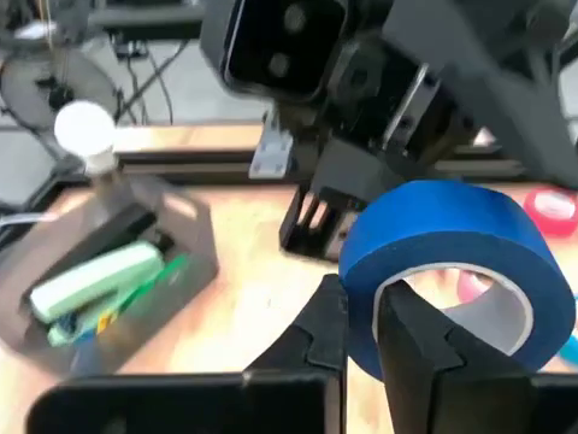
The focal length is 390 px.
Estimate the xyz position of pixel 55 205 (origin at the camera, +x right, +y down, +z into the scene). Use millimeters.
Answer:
(-319, -16, 563)

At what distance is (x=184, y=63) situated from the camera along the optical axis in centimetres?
328.0

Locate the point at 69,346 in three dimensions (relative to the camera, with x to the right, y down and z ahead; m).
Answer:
(-0.177, 0.105, 0.328)

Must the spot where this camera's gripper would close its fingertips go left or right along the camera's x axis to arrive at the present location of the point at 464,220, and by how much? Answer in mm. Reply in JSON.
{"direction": "right", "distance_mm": 20}

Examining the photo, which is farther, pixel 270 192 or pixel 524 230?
pixel 270 192

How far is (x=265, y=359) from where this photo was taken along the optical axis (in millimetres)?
63

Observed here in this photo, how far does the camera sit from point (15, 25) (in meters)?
3.853

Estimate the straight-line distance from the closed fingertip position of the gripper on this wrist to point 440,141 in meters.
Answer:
0.089

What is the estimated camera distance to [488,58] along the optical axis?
3.93 inches

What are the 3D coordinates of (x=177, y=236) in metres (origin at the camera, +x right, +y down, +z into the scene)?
(-0.129, 0.023, 0.468)

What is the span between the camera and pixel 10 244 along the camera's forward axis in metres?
0.504

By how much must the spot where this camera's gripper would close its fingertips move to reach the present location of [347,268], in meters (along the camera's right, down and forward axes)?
(-0.005, -0.008, -0.013)

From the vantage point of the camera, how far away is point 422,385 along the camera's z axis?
64mm

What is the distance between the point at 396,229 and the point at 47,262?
0.430 meters

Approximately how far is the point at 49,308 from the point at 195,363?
0.436ft

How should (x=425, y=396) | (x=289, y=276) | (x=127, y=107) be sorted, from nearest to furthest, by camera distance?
(x=425, y=396) → (x=289, y=276) → (x=127, y=107)

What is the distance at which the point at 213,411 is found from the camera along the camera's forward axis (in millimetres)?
37

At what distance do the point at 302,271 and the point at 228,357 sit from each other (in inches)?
4.64

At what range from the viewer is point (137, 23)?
77.0cm

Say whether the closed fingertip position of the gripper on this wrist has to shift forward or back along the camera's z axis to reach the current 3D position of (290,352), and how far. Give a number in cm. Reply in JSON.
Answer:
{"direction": "back", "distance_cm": 4.3}

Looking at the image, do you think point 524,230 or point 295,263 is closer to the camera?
point 524,230

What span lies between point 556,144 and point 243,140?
0.573 meters

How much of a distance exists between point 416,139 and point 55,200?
55.7 cm

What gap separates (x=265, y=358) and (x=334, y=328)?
16 mm

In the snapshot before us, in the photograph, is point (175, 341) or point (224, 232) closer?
point (175, 341)

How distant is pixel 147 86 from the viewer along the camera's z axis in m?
2.864

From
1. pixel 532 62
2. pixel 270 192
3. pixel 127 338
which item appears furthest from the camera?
pixel 270 192
